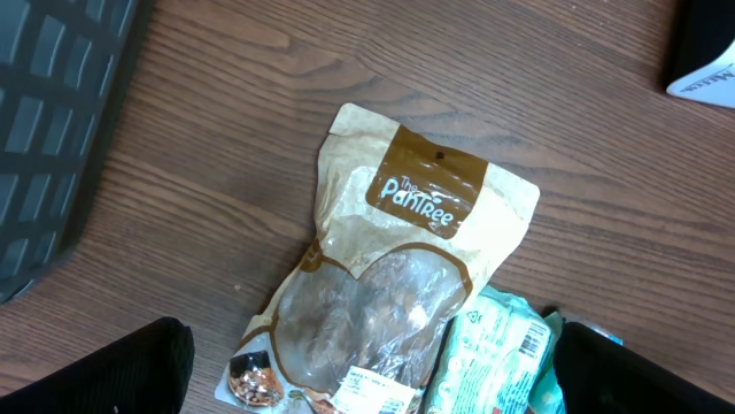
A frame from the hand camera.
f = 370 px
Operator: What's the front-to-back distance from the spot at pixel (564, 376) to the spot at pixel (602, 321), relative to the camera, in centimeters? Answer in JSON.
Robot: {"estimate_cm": 20.8}
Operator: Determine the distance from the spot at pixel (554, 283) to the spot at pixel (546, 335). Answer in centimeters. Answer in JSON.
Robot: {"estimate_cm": 4.3}
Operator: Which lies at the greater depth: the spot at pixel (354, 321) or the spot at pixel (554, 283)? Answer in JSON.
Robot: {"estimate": "spot at pixel (554, 283)"}
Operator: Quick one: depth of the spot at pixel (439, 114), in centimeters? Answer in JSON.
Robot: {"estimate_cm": 27.8}
